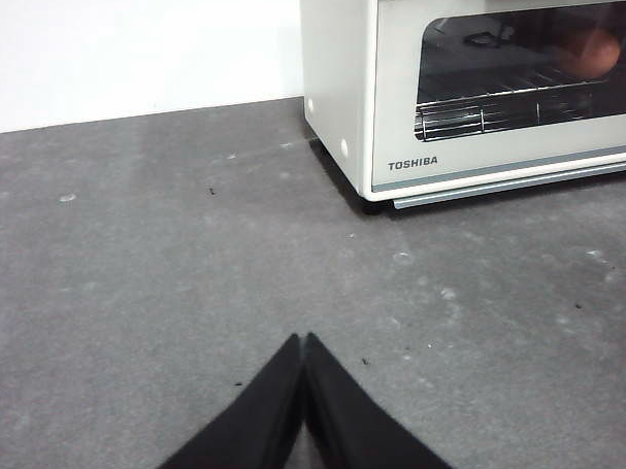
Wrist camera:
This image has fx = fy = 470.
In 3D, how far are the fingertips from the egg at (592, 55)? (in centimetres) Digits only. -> 36.3
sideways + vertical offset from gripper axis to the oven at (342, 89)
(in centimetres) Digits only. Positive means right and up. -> +3.0, +4.8
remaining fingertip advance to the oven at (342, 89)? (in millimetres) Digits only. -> 290
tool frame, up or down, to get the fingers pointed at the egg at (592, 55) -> up
